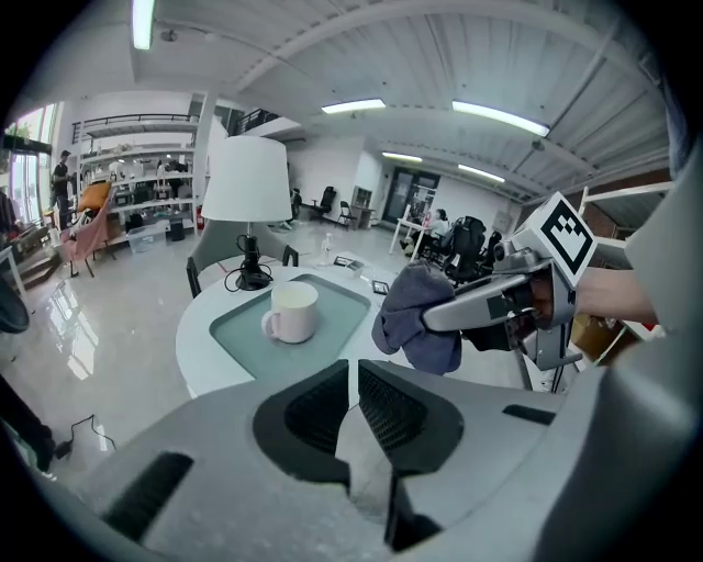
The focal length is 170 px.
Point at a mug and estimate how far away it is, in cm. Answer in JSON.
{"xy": [292, 312], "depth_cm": 26.0}
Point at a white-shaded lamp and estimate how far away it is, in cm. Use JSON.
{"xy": [245, 181], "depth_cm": 25.3}
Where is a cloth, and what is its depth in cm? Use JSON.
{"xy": [416, 318], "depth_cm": 15.2}
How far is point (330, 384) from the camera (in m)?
0.083
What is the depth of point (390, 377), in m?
0.084
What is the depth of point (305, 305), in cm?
26.5
